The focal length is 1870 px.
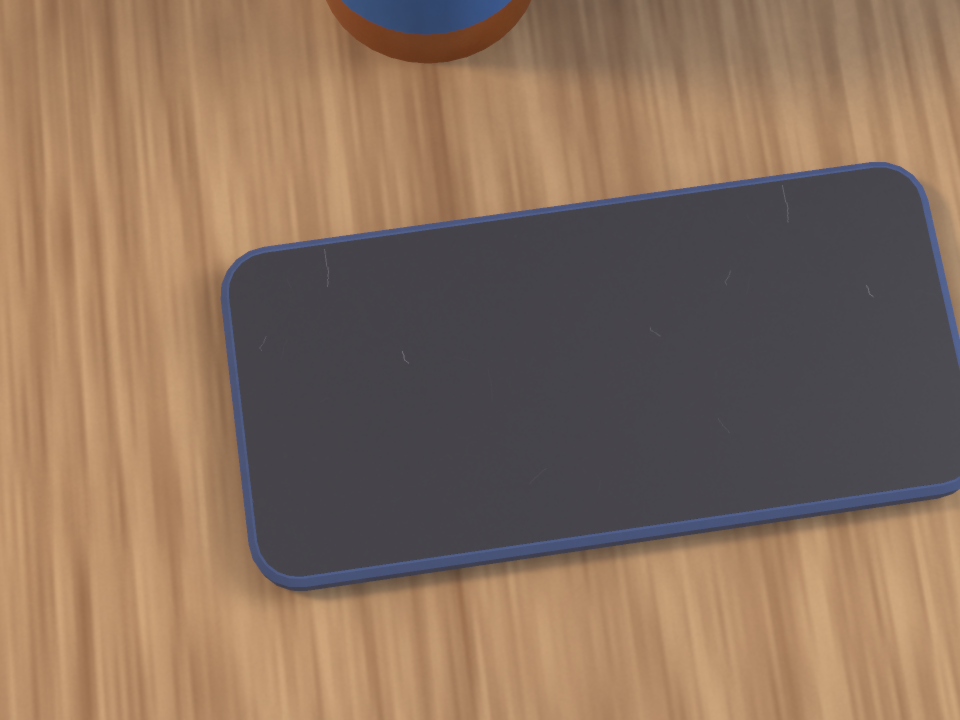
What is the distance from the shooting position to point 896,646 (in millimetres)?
385

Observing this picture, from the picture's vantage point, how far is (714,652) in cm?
38.5

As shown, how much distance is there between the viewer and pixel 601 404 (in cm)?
39.1

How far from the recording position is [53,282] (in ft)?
1.337

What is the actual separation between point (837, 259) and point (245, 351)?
0.128 metres

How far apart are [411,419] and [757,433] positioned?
72mm

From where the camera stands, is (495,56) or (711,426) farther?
(495,56)

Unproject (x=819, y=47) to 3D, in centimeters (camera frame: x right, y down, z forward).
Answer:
(7.7, -7.1, 42.2)

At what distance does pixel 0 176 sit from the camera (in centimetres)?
41.4

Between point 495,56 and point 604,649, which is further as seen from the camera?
point 495,56

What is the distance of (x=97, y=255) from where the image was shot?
0.409m

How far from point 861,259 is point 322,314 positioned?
11.6 centimetres

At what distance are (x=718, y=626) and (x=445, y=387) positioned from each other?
0.247ft

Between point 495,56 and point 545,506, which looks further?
point 495,56

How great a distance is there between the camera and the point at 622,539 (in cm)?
38.5

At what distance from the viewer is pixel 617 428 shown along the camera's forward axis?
0.389 meters

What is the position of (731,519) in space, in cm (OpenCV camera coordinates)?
(5.2, 3.3, 38.5)

